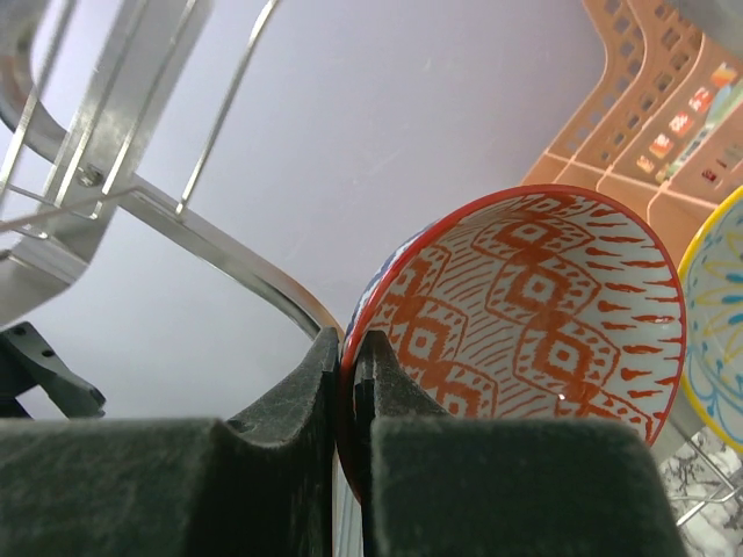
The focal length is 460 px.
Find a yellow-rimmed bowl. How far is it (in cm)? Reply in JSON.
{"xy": [711, 269], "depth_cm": 18.7}
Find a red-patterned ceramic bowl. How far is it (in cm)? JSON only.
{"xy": [532, 304], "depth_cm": 16.9}
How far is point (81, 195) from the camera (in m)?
0.190
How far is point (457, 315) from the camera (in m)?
0.163
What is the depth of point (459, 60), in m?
0.518
